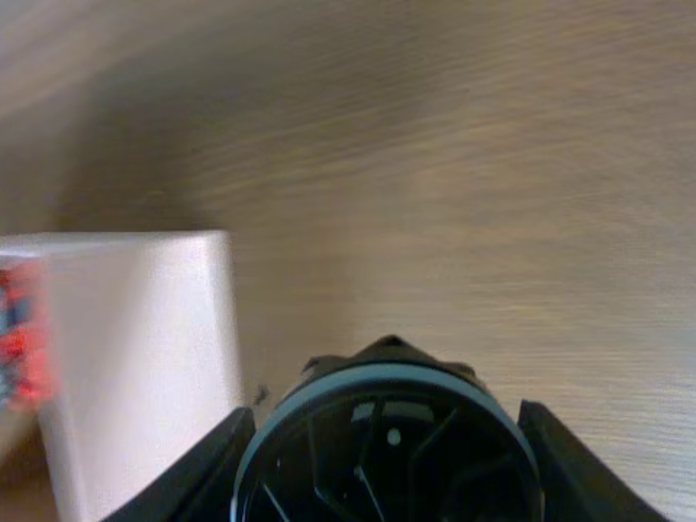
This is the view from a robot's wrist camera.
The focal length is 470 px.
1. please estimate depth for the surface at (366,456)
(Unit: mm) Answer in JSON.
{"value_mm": 81}
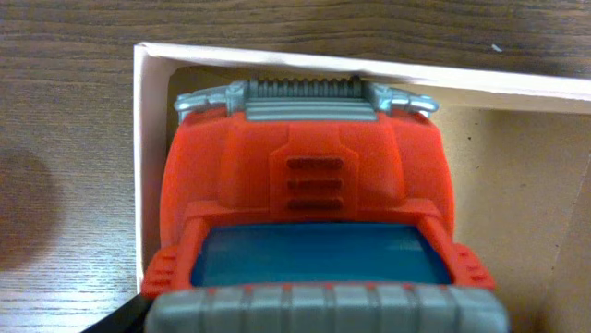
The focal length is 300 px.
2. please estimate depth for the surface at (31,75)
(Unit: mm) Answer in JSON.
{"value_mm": 174}
